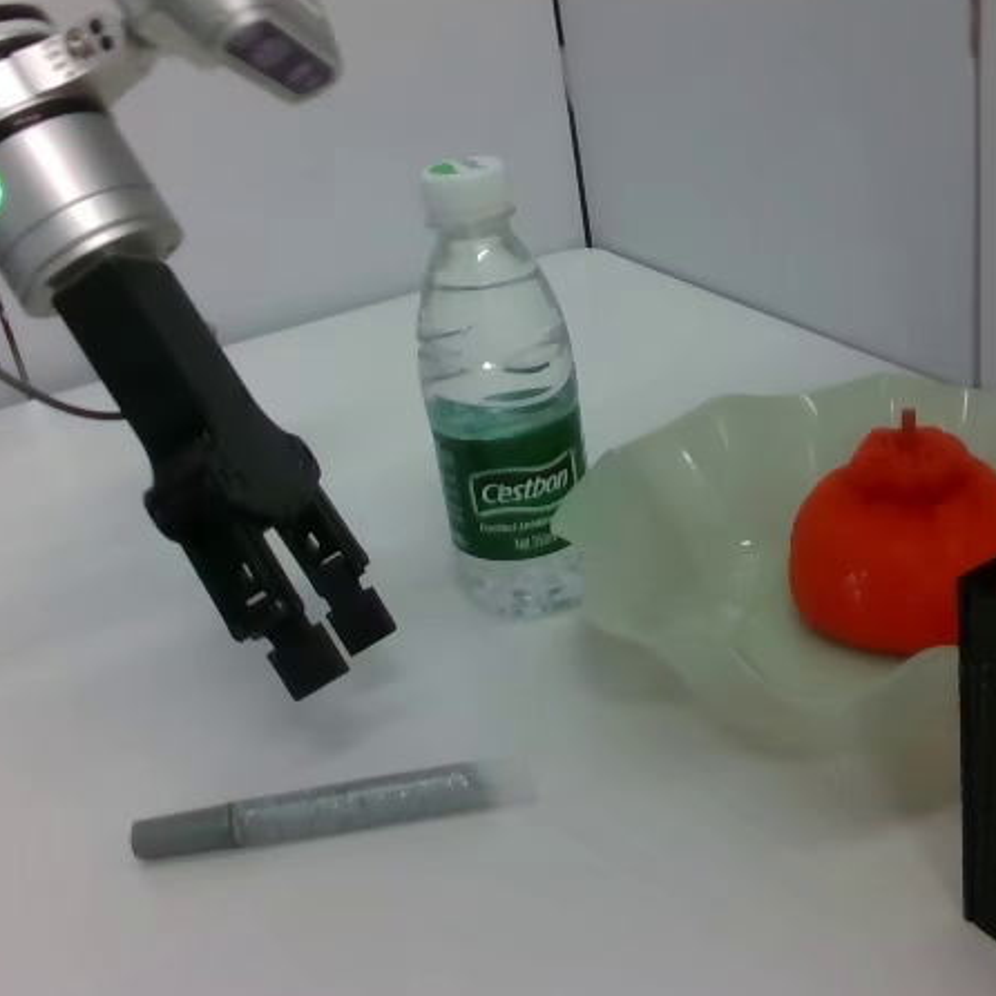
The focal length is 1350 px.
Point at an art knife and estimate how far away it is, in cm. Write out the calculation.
Pixel: (315, 807)
Edge pixels: (133, 844), (522, 778)
Size in the image = √((522 - 133)² + (844 - 778)²) = 395 px
Actual size ≈ 12.7 cm
Distance = focal length × actual size / size in the image = 1350 × 12.7 / 395 = 43.4 cm
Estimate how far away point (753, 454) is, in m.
0.57
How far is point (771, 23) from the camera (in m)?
0.73
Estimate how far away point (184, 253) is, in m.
0.89
